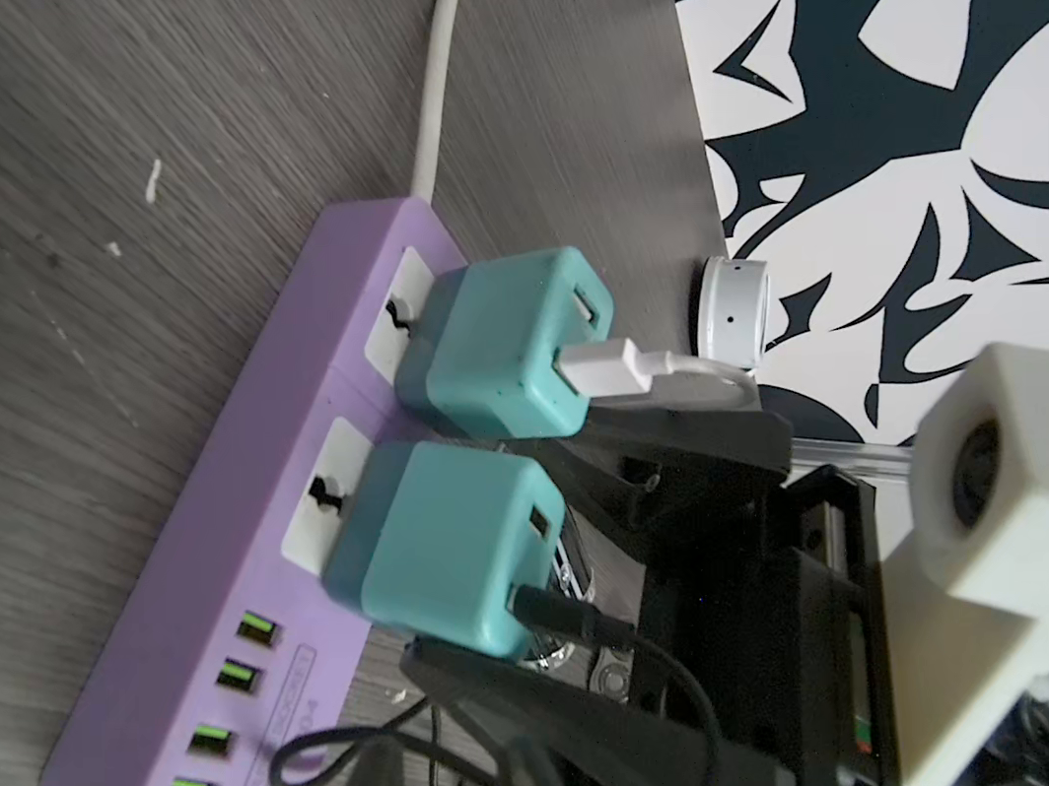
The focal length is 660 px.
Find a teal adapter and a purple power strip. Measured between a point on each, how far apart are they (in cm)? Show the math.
Teal adapter: at (453, 527), depth: about 14.5 cm
Purple power strip: at (222, 571), depth: about 14.1 cm
Difference in the image plane: about 5.0 cm
Depth difference = 14.5 - 14.1 = 0.4 cm
Straight-line distance = sqrt(difference in the image plane^2 + depth difference^2) = sqrt(5.0^2 + 0.4^2) = 5.0 cm
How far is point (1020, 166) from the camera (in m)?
0.52
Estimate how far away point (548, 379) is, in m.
0.15
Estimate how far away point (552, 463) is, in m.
0.20
